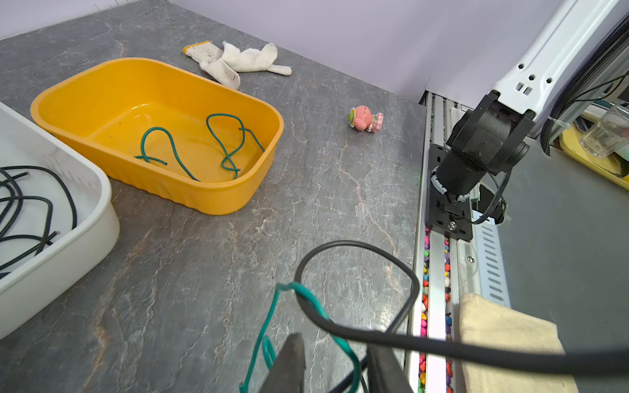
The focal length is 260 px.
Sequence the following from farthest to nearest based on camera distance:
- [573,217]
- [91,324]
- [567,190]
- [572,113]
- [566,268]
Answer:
[572,113]
[567,190]
[573,217]
[566,268]
[91,324]

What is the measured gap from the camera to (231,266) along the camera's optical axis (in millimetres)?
288

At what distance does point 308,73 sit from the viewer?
580 mm

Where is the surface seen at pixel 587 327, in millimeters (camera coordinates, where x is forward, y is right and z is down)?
(317, 358, 160)

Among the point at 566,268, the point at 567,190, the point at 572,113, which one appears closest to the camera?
the point at 566,268

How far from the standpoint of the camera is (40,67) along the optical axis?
427mm

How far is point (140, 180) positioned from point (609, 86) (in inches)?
33.07

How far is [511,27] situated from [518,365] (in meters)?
0.687

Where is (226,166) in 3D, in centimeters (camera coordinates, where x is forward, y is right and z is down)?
(36.8, -12.0, -3.9)

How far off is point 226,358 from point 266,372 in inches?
1.49

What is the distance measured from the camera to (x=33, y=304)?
220 mm

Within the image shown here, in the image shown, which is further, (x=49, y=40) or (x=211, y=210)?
(x=49, y=40)

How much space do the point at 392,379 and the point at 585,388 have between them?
38.0cm

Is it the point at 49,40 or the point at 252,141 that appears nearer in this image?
the point at 252,141

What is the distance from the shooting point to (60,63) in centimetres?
44.4

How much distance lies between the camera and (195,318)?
252 mm

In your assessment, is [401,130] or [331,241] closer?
[331,241]

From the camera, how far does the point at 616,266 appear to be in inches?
15.45

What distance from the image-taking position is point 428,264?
1.132 ft

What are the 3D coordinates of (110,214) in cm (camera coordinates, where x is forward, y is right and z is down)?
(25.4, -18.7, 1.6)

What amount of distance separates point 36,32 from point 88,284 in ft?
1.580

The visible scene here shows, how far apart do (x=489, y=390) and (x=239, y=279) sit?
26.9cm

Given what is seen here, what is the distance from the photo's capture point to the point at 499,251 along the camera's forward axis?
0.370 m
